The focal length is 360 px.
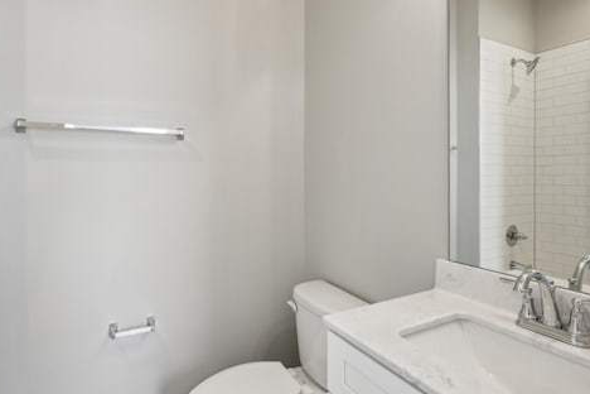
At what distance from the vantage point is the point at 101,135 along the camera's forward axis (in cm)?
140

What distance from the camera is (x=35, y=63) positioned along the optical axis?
4.18 feet

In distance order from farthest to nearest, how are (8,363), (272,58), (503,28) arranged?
(272,58)
(8,363)
(503,28)

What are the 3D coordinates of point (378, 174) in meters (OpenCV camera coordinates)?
(0.32, -0.09, 1.41)

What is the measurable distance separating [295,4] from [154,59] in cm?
79

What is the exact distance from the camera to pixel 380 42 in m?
1.36

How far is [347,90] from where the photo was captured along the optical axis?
1549 mm

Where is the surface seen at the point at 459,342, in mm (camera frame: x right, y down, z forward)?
(437, 385, 990)

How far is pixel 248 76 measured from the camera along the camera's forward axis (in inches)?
66.7

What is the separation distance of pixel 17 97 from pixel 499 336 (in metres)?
1.69

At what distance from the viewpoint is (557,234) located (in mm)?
938

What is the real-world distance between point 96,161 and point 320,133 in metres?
0.98

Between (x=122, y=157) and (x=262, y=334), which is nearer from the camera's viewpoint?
(x=122, y=157)

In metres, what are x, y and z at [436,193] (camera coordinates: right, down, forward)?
(0.47, -0.01, 1.20)

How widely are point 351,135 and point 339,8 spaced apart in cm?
58

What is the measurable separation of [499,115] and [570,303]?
20.5 inches

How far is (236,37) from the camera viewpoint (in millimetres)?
1652

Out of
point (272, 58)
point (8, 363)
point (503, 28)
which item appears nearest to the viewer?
point (503, 28)

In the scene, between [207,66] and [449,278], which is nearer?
[449,278]

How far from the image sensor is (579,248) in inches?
35.2

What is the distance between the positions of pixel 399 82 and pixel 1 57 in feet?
4.62

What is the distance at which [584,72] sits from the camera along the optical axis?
2.87 feet
